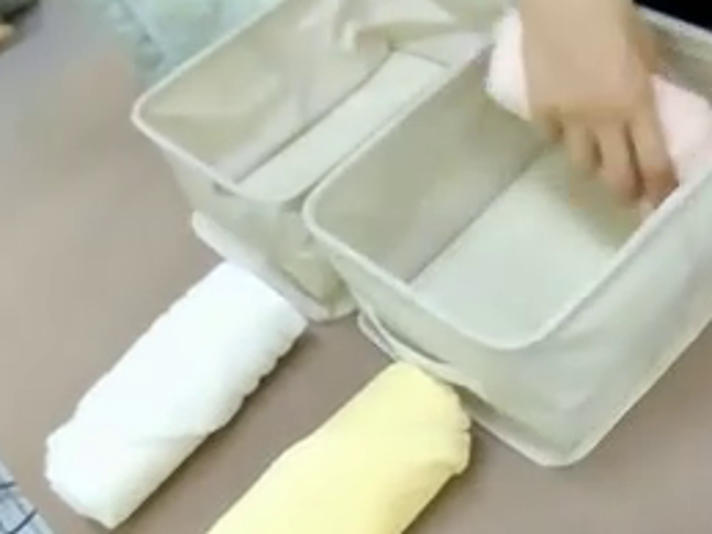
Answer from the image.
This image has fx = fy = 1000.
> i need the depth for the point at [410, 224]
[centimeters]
75.3cm.
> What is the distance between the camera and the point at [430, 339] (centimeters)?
63.1cm.
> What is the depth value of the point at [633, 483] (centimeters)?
61.0cm.
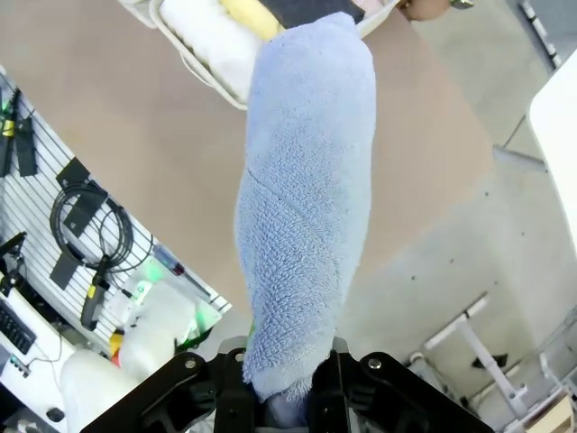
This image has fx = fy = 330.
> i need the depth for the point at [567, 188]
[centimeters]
59.1cm.
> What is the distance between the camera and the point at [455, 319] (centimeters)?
181.6cm.
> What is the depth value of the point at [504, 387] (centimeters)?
123.9cm.
